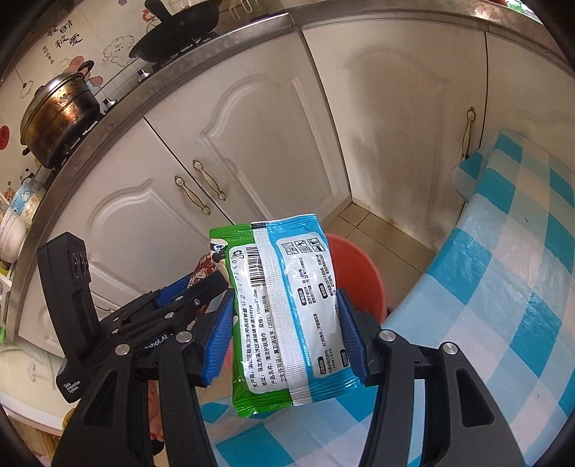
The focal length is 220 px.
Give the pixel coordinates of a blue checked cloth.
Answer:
[503,287]

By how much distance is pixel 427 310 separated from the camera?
0.13 meters

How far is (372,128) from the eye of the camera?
19.16 inches

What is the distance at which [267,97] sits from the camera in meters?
0.44

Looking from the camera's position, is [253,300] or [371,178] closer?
[253,300]

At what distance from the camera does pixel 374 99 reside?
0.40 metres

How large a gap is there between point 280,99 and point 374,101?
22.4cm

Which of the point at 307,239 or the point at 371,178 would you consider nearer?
the point at 307,239

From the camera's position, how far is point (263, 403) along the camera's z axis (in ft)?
0.28

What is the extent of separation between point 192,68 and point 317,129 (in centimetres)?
38.4

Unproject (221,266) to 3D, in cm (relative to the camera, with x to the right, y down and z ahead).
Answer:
(-4.0, 1.7, 12.7)

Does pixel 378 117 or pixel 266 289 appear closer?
pixel 266 289

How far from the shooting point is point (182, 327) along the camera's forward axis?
0.12m

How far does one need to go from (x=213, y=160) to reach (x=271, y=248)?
399 mm

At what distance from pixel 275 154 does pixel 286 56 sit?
26.3 cm

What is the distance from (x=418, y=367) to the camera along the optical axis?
0.06 m

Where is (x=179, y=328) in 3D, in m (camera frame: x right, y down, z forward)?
(-0.067, 0.055, 0.116)

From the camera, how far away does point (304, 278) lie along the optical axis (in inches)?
4.75

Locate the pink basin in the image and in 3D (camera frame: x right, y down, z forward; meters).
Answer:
(363, 272), at (0.097, 0.045, 0.275)
